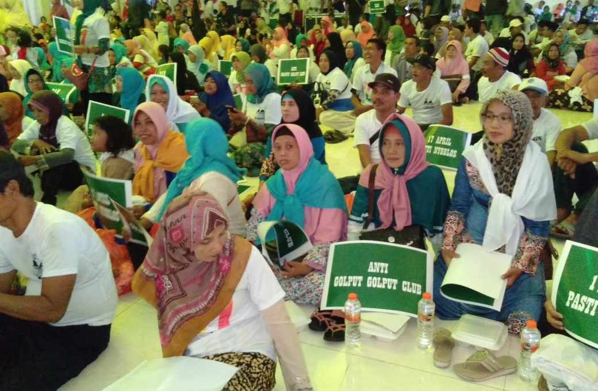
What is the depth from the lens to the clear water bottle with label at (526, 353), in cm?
224.6
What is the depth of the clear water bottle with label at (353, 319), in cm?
252.0
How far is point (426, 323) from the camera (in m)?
2.50
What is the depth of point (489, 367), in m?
2.29
